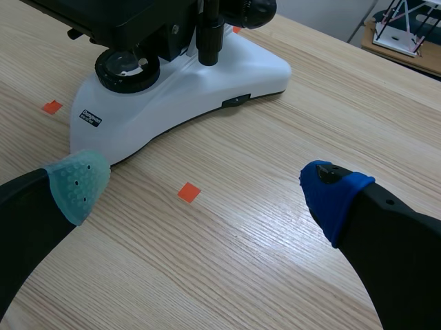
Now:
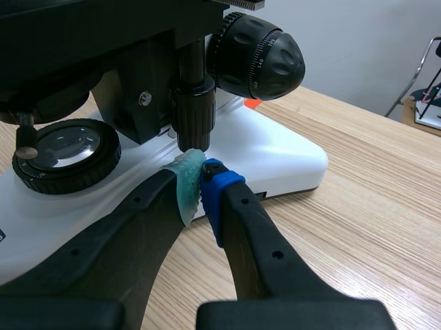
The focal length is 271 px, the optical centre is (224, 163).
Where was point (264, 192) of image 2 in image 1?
[249, 94]
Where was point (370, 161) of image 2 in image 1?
[321, 73]
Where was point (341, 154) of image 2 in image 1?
[302, 68]
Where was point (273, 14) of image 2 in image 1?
out of view
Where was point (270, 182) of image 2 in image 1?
[253, 87]
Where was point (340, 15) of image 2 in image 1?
out of view
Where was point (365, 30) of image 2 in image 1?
out of view
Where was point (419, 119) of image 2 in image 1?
[376, 40]
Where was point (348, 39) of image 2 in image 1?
out of view
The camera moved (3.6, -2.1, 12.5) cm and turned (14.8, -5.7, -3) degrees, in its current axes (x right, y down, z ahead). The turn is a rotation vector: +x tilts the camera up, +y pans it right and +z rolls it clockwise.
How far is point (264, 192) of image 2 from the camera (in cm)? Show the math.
Same point in image 1: (249, 94)
Lens distortion: small
With the camera's turn undone = (249, 94) rotated by (-14.8, 5.7, 3) degrees = (277, 167)
Parallax in y = 167 − 192 = -25 px
Pixels from centre = 167 − 163 = 4 px
Depth = (focal length × move down − pixels from centre × move ahead) / parallax = (271 × (-2.1) − 4 × 12.5) / (-25) = (-569.1 − 50) / (-25) = -619.1 / (-25) = 24.8 cm
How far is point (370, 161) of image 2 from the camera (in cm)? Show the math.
Same point in image 1: (321, 73)
Lens distortion: small
With the camera's turn undone = (321, 73) rotated by (-14.8, 5.7, 3) degrees = (350, 150)
Parallax in x = 350 − 370 = -20 px
Pixels from centre = 350 − 224 = 126 px
Depth = (focal length × move right − pixels from centre × move ahead) / parallax = (271 × 3.6 − 126 × 12.5) / (-20) = (975.6 − 1575) / (-20) = -599.4 / (-20) = 30.0 cm
